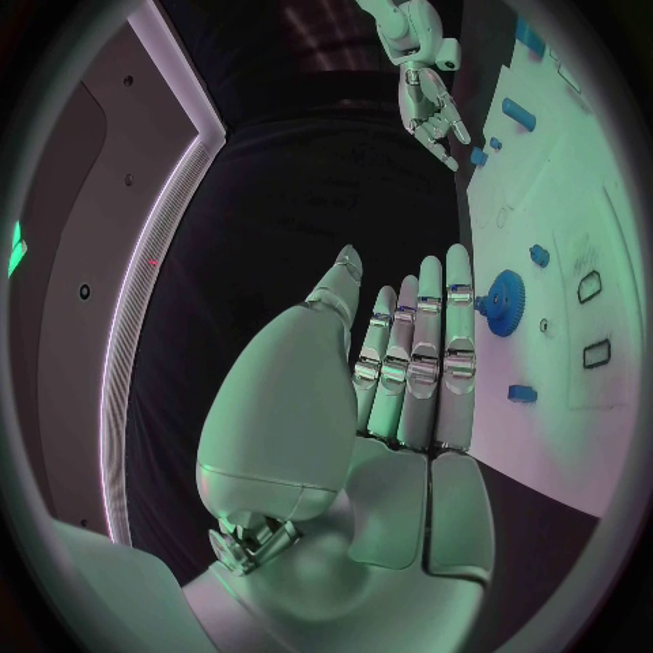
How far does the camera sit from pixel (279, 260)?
I'd say 71.6 centimeters.

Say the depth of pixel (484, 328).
Depth: 19.3 centimeters.

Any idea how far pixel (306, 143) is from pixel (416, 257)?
80.3 centimeters

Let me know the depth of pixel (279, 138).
Its depth is about 90.3 centimeters.

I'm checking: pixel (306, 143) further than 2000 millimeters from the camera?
Nope.

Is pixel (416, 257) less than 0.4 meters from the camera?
Nope.

